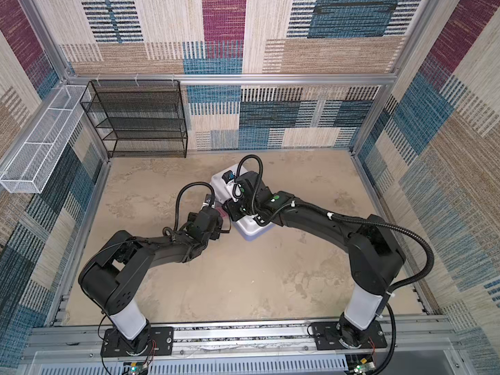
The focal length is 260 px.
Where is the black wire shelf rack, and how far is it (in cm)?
(134, 118), 112.6 cm
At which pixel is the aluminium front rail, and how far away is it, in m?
(244, 341), 0.764 m
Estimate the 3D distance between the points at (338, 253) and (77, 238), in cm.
97.9
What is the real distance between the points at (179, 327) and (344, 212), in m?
0.727
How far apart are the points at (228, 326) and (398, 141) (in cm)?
88.4
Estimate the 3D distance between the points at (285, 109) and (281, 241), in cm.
54.9
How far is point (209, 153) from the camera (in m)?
1.262
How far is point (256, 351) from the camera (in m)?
0.740
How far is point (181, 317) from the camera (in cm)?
79.1
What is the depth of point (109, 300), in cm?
45.0
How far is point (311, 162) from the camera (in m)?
1.194
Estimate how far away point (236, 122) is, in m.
1.156
